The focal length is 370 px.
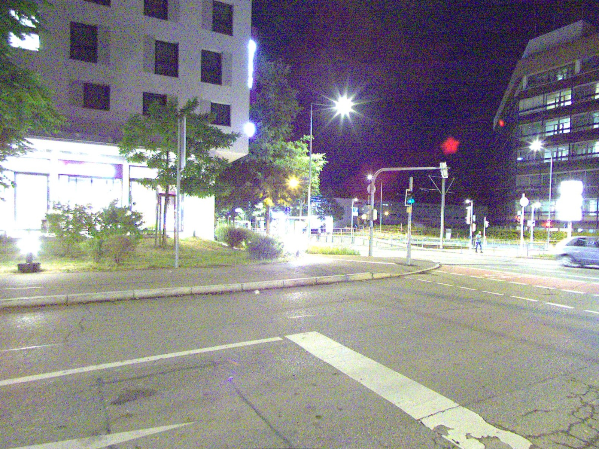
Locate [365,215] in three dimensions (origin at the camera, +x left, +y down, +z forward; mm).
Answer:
(-4014, -539, 22663)

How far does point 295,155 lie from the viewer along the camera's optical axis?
1367 inches

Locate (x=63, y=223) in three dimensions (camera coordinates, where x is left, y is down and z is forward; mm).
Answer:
(6882, -34, 10554)

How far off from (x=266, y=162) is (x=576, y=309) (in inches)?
1046

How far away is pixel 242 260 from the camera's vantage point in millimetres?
10851

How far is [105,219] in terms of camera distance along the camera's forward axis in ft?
35.4

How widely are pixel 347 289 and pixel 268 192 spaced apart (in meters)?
23.6

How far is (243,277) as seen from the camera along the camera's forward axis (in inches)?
336

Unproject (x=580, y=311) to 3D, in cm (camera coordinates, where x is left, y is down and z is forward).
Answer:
(-509, 152, 681)

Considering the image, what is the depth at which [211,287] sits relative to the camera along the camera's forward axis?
7.59 metres

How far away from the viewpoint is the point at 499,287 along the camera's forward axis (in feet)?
30.2

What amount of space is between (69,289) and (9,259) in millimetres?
3965

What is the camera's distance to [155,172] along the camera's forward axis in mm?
12600

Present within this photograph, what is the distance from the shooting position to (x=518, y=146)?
195ft

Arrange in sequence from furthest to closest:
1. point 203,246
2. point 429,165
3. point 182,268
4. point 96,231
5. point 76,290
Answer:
point 429,165 → point 203,246 → point 96,231 → point 182,268 → point 76,290

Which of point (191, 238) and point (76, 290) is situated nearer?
point (76, 290)

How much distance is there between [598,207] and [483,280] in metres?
52.3

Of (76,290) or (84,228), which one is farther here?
(84,228)

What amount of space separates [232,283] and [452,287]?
534cm

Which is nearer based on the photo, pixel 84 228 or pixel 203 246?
pixel 84 228

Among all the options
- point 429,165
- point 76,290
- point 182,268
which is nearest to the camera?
point 76,290

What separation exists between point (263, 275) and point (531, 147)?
206ft

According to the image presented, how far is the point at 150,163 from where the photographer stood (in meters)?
12.9
